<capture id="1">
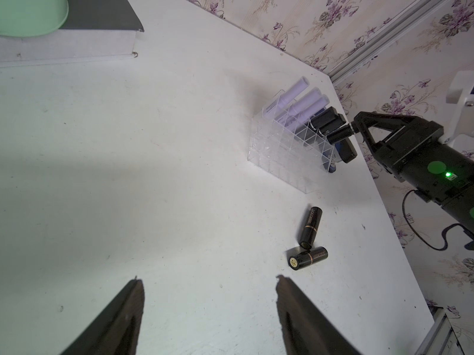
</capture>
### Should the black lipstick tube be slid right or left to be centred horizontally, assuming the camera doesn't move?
Left.

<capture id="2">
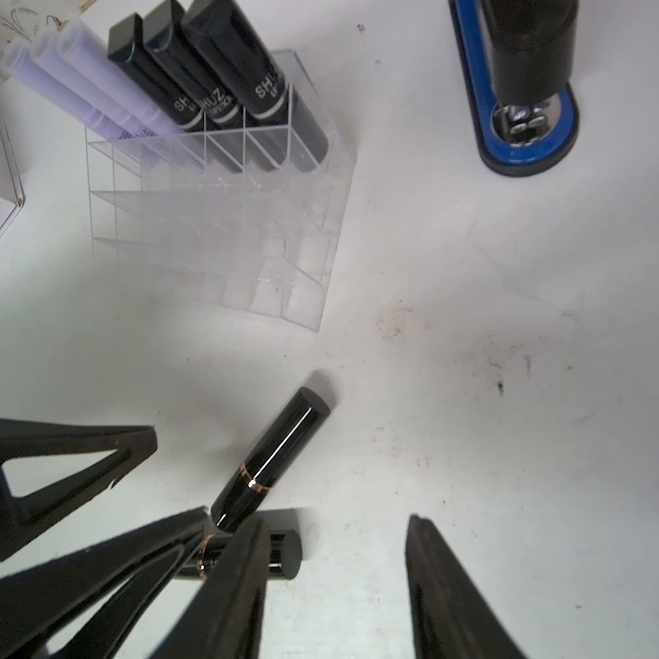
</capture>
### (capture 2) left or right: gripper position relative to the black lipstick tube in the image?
Right.

